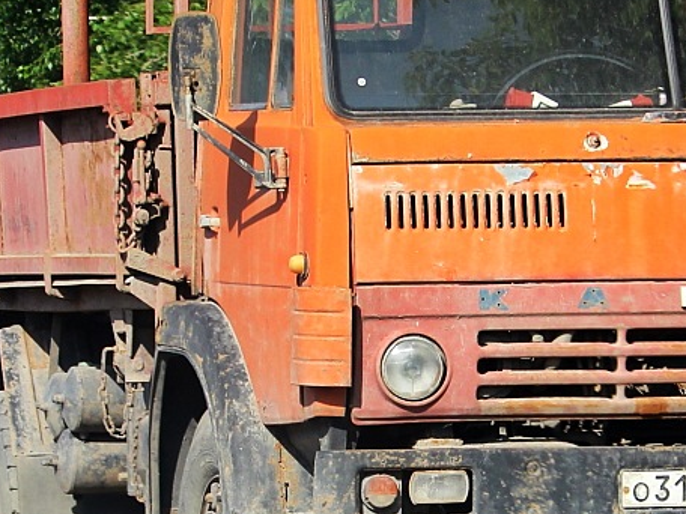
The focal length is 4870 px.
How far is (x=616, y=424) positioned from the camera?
14.5 m

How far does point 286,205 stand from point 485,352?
838 mm

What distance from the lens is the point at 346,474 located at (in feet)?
45.6

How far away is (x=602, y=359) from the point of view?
1422cm

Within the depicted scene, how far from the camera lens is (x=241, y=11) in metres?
16.0

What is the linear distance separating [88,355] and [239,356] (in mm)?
4704

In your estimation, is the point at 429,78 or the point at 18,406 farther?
the point at 18,406

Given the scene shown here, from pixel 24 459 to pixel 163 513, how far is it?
290 centimetres

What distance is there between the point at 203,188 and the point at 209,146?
17 cm

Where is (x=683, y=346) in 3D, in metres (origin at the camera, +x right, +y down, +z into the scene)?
(0.99, 0.26, 14.20)

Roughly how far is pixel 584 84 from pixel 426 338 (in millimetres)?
1192

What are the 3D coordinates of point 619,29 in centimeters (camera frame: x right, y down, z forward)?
(85, -70, 1495)

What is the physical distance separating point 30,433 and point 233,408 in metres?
5.13

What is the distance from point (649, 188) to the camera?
46.7ft

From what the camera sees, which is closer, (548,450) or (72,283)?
(548,450)

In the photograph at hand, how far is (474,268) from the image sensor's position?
1403cm

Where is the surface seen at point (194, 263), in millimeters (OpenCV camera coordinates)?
(-499, 23, 16454)

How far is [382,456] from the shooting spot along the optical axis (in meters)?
13.9

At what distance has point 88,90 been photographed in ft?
59.3

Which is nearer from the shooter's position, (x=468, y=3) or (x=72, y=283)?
(x=468, y=3)

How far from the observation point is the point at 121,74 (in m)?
39.2
